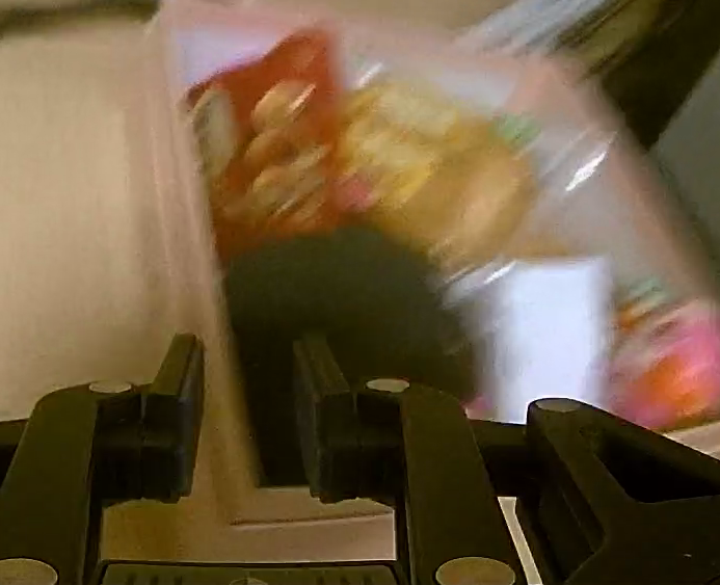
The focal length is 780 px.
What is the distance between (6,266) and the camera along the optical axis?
0.230 metres

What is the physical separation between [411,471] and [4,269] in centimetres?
18.7

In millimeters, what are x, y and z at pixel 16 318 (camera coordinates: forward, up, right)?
(221, -10, -102)

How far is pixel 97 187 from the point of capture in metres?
0.265

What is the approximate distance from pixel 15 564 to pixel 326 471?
0.050 metres

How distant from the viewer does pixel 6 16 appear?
29.9 cm

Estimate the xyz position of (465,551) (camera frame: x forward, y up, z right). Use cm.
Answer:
(7.2, -2.5, 1.1)

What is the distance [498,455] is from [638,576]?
0.111 feet

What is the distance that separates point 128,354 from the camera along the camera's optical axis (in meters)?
0.231

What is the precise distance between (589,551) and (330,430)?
4.4 cm

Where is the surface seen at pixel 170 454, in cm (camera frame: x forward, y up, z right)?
(9.8, -2.1, -2.4)

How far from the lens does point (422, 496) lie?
81 millimetres

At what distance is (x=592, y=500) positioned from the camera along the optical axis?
0.078 meters

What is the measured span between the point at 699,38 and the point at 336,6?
177mm

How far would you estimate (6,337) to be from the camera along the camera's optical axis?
8.52 inches

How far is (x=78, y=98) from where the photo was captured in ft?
0.944

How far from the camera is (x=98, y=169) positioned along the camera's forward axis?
26.9cm
